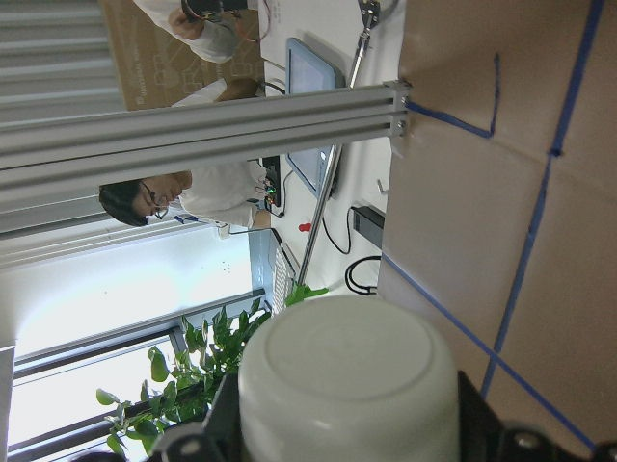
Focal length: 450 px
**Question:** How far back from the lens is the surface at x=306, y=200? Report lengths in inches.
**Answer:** 42.8 in.

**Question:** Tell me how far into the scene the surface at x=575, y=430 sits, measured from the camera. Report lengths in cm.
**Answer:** 45.1 cm.

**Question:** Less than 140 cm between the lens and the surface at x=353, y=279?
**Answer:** Yes.

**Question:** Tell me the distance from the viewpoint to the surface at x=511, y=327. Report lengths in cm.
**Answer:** 50.0 cm.

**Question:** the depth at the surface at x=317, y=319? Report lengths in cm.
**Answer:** 13.1 cm.

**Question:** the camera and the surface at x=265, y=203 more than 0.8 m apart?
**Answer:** Yes.

